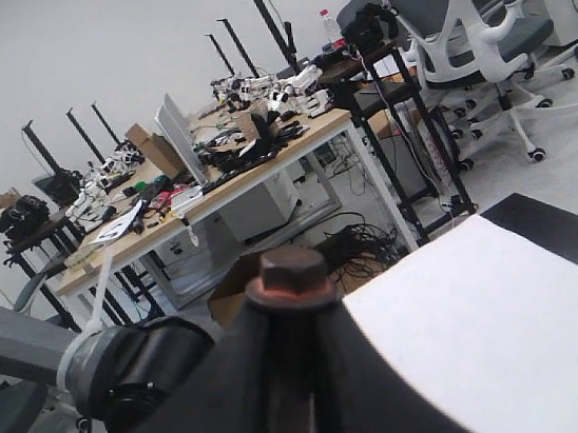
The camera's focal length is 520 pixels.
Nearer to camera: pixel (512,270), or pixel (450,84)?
pixel (512,270)
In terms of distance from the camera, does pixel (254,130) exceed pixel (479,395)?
yes
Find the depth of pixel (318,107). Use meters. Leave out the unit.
2.04
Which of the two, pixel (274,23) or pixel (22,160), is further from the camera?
pixel (22,160)
